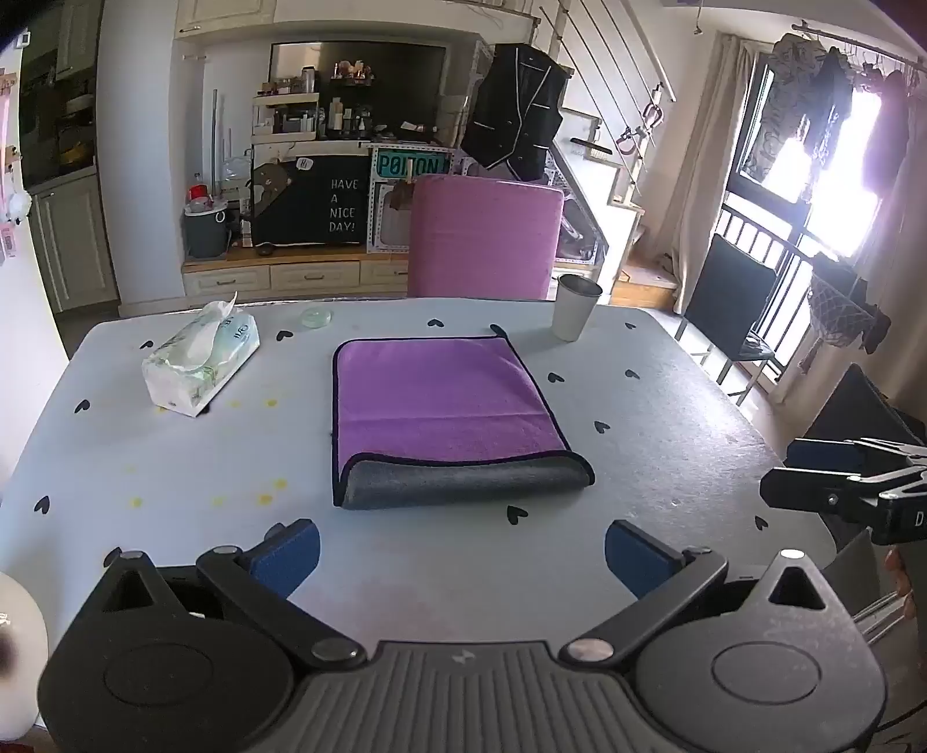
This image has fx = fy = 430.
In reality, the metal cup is 6.7 cm wide.
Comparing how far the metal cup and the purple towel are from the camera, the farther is the metal cup.
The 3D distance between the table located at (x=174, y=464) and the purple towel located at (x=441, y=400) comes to 36.1 cm.
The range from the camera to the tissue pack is 48.2 cm.
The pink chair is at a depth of 197.4 cm.
